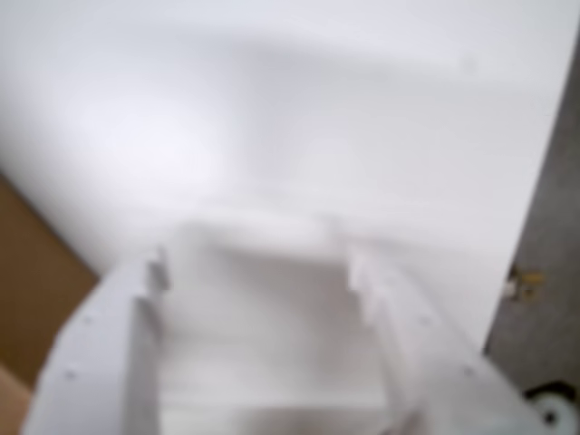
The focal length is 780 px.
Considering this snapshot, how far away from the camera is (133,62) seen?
0.204 meters

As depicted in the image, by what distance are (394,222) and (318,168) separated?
3.0cm

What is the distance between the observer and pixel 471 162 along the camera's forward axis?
0.720 feet

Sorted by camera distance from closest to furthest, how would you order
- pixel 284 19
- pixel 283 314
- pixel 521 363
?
pixel 284 19
pixel 283 314
pixel 521 363

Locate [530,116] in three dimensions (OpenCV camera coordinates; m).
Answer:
(0.064, -0.024, 0.211)

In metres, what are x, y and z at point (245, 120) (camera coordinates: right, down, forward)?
(-0.013, -0.023, 0.213)

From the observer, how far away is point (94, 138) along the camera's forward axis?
21.7 cm

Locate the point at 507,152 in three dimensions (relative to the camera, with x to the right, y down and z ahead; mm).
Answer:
(60, -15, 218)

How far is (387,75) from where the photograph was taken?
0.671 ft

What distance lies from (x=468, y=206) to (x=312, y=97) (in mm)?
58

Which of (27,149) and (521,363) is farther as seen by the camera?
(521,363)

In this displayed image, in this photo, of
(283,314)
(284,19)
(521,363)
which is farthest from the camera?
(521,363)

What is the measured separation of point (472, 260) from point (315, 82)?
7.8cm

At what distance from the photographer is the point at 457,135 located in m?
0.214

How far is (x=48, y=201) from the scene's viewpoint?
229 mm

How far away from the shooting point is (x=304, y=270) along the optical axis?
24.3cm

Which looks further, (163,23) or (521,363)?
(521,363)

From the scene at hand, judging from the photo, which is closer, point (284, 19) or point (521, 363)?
point (284, 19)

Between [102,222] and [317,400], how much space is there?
0.100m

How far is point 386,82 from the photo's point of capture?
8.10 inches

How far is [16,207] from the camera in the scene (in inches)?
8.38
